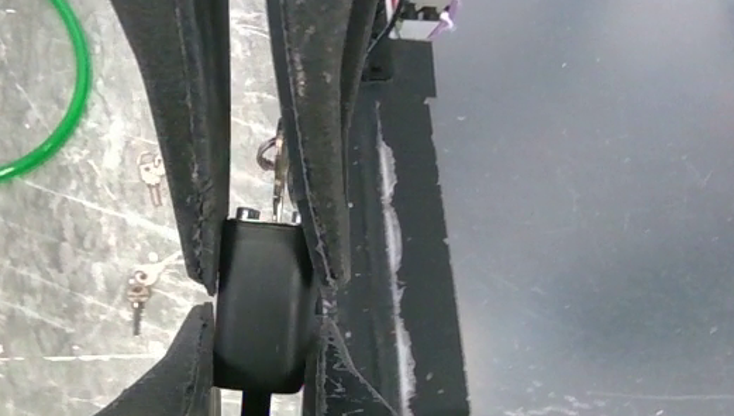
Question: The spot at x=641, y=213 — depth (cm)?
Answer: 61.3

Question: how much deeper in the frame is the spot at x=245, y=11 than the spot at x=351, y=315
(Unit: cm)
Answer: 10.0

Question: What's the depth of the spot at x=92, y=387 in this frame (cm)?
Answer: 45.2

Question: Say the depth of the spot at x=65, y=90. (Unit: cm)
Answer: 54.6

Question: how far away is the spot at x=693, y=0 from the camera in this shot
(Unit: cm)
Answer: 73.5

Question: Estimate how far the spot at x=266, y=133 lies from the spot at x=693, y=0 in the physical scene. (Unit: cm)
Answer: 50.8

